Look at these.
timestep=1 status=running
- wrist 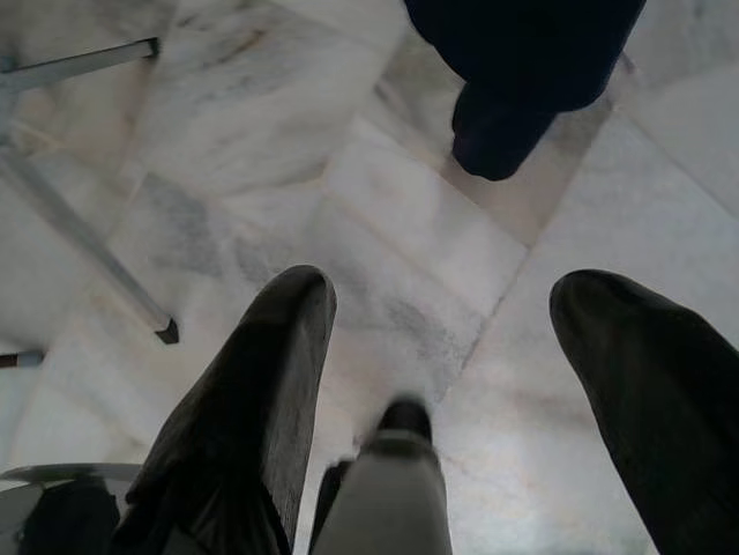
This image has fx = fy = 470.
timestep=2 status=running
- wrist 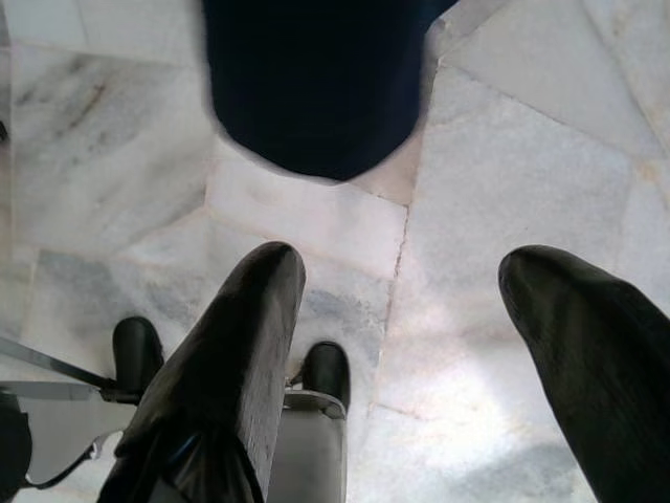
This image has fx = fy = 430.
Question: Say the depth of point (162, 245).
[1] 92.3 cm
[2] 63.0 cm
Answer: 2

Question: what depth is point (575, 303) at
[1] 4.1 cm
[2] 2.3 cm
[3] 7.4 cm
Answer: 3

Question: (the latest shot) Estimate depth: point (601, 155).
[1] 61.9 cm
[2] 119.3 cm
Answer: 1

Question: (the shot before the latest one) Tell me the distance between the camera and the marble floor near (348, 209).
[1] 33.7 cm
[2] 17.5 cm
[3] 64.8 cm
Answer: 3

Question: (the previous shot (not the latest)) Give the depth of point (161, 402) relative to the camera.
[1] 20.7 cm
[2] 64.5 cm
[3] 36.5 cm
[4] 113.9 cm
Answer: 2

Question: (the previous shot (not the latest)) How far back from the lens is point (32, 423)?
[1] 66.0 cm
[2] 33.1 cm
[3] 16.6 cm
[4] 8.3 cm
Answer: 1

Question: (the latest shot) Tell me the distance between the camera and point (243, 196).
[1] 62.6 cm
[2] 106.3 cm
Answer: 1

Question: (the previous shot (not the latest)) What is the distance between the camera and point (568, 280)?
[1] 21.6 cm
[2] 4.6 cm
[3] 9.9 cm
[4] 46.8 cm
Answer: 3

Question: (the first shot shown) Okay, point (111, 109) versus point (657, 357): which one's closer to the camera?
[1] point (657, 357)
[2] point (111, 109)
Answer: 1

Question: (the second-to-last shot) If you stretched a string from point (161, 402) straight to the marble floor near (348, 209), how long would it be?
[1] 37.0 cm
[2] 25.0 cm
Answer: 1

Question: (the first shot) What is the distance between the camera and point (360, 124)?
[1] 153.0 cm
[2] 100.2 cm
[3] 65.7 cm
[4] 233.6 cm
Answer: 3

